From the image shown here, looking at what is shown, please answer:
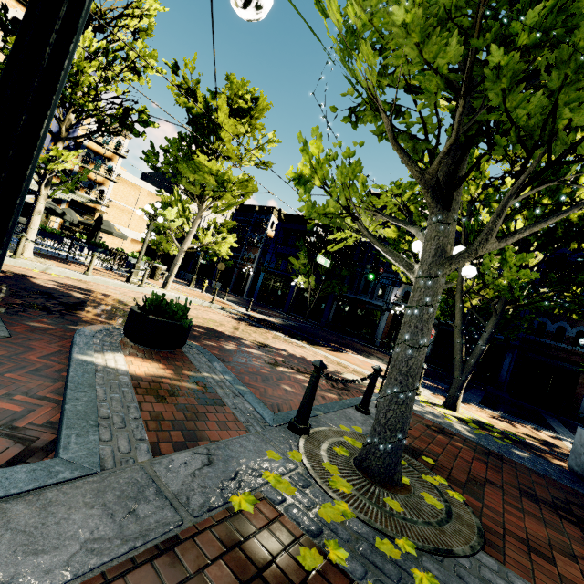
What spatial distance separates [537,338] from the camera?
19.9m

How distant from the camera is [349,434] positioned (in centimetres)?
386

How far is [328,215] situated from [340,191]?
0.46 m

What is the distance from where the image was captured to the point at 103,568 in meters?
1.37

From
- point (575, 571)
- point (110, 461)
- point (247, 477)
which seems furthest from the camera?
point (575, 571)

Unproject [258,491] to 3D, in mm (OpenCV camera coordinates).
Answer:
(-255, 1526, 2234)

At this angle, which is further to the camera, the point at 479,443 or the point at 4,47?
the point at 4,47

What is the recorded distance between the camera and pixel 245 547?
1756 millimetres

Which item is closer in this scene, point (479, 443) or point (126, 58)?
point (479, 443)

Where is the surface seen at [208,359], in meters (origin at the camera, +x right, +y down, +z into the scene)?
(-1.48, 1.19, 5.19)

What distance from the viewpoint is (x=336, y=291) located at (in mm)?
24922

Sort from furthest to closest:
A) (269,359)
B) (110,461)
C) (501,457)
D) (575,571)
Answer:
(269,359) > (501,457) > (575,571) > (110,461)

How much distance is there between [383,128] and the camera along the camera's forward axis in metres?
3.00

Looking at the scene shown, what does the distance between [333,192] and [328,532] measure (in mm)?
3600

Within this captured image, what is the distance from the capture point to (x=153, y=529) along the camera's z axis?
1645 mm

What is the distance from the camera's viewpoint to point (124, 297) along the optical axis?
9.39 m

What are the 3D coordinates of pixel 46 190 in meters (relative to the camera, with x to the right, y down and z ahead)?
(-8.64, -3.57, 10.26)

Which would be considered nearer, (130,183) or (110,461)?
(110,461)

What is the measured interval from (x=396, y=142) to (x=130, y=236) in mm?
36607

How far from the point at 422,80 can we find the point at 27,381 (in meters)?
4.84

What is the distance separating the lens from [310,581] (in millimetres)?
1668

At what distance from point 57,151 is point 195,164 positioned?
15.5 ft

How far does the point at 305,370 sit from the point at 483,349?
4.69 meters
